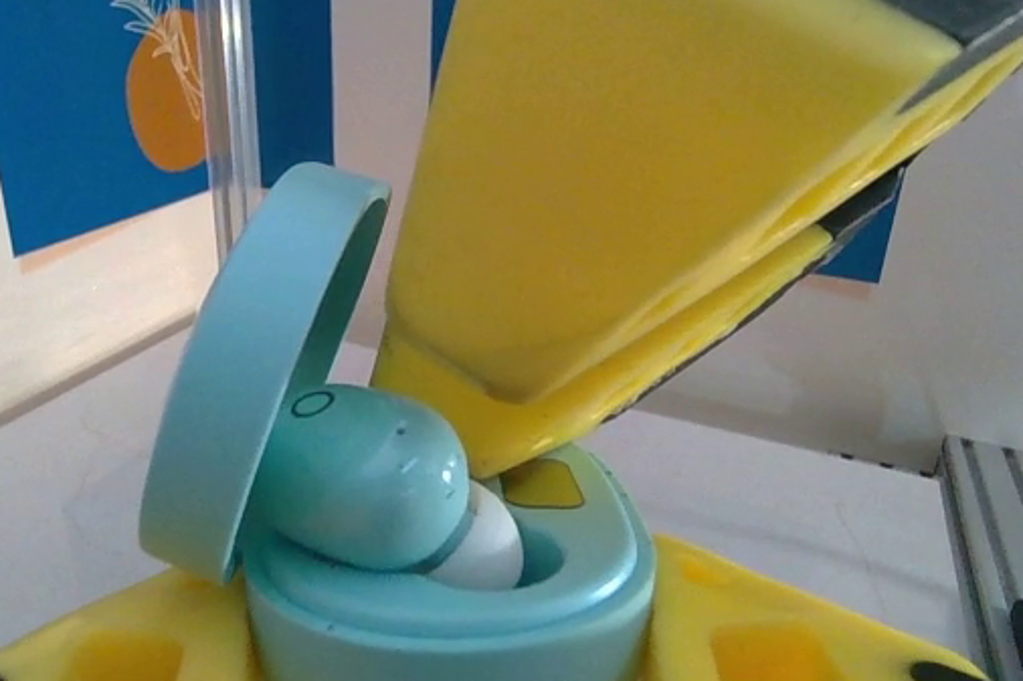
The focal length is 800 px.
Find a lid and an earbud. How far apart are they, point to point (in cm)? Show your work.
Lid: at (275, 310), depth ≈ 6.8 cm
Earbud: at (362, 473), depth ≈ 6.9 cm
Gap across the image ≈ 1.6 cm
Depth gap = 6.9 - 6.8 = 0.1 cm
Straight-line distance = sqrt(gap across the image^2 + depth gap^2) = sqrt(1.6^2 + 0.1^2) = 1.6 cm
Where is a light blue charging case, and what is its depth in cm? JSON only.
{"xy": [397, 673], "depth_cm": 6.4}
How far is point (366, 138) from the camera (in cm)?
82.3
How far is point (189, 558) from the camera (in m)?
0.071
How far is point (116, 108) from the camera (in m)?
0.743
